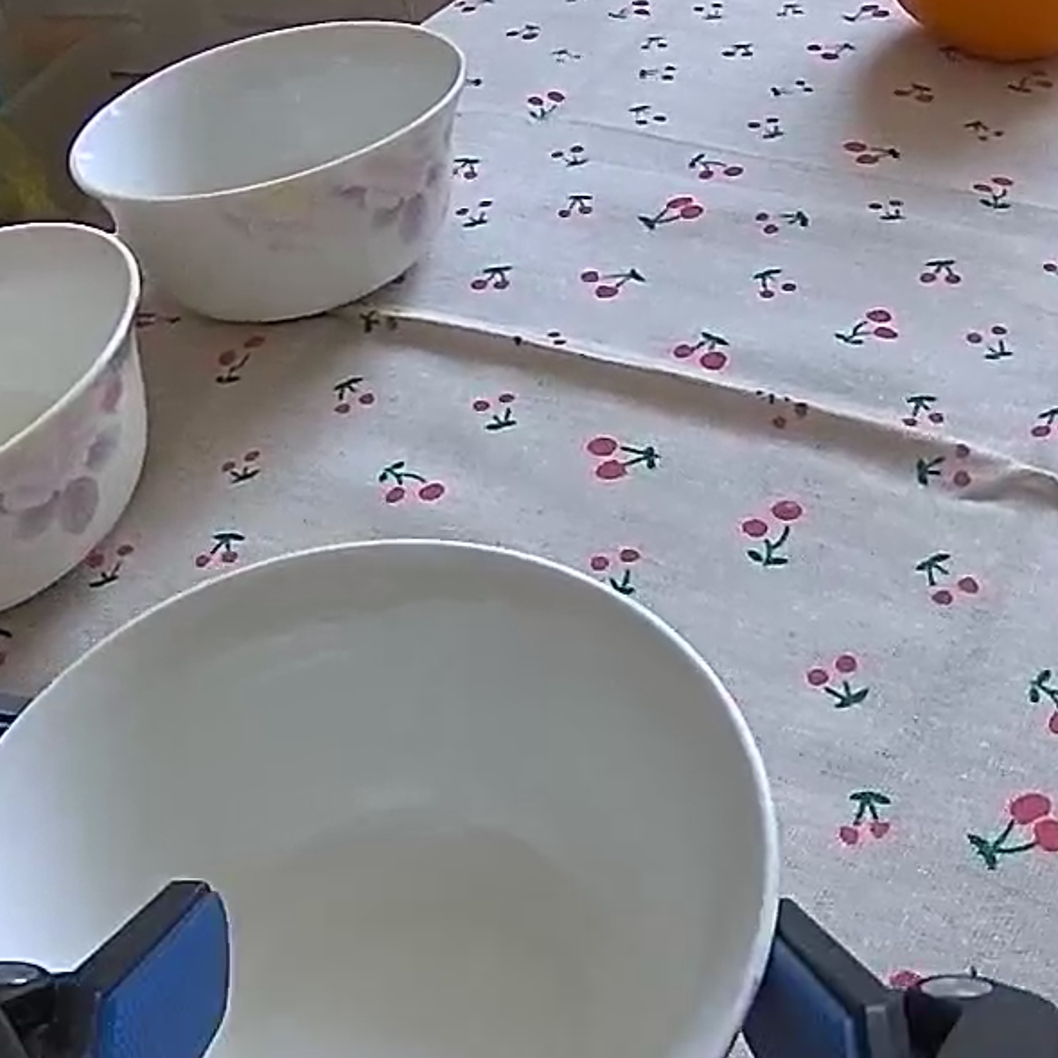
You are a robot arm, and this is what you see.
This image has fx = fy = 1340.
The physical width of the smaller bowl located at x=281, y=207 comes out to 9 cm.
